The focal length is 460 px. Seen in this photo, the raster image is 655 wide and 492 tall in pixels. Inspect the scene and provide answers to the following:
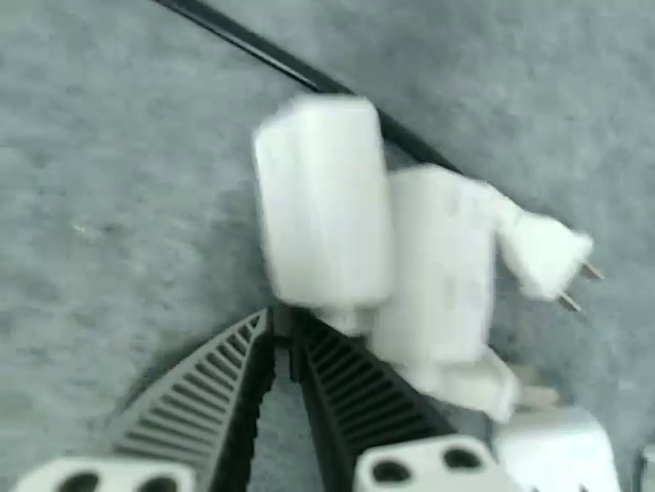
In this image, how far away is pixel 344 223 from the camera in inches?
4.32

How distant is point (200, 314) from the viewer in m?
0.128

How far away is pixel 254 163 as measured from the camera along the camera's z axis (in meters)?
0.132

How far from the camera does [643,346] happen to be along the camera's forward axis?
0.166 meters

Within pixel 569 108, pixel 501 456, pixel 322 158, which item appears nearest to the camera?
pixel 322 158

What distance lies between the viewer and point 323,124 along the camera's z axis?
0.357ft

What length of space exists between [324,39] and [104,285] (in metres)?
0.093

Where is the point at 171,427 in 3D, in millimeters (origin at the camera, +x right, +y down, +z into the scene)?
(-28, 32, 83)

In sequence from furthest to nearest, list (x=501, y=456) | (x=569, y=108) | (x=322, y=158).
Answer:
(x=569, y=108)
(x=501, y=456)
(x=322, y=158)

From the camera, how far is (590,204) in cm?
16.1

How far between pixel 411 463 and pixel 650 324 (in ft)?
0.460

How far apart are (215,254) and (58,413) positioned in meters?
0.057

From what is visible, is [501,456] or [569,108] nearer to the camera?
[501,456]

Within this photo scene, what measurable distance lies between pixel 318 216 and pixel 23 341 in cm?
8.2

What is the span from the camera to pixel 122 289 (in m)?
0.123

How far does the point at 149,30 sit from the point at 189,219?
0.170 feet

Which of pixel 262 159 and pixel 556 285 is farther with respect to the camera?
pixel 556 285

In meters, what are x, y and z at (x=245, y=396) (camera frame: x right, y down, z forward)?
(-0.016, 0.030, 0.094)

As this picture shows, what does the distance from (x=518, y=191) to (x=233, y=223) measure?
0.307 ft

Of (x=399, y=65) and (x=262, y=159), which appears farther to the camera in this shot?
(x=399, y=65)

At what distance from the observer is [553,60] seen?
0.516ft

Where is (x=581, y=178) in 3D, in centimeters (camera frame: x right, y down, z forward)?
(8.8, -2.3, 16.0)

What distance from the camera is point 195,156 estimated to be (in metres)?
0.128
